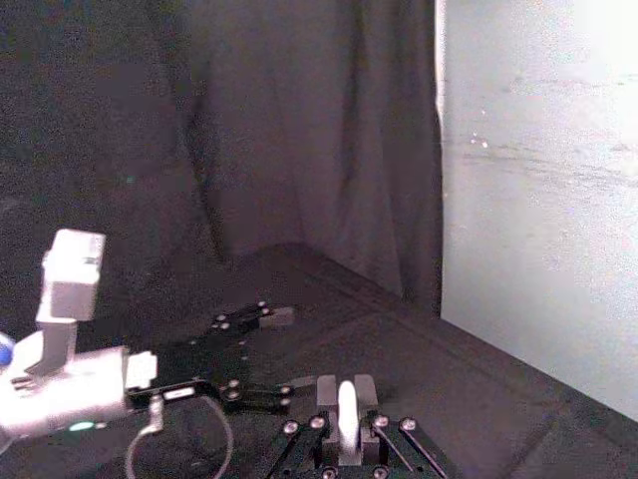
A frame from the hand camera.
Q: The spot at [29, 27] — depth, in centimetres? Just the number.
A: 55.4
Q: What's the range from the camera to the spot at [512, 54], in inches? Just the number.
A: 25.9
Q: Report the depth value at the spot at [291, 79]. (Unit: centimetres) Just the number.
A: 73.9
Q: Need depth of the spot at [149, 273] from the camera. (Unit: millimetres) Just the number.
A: 751
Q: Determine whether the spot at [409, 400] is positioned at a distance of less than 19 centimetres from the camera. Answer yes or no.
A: No
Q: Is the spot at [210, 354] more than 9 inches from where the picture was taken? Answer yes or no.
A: Yes
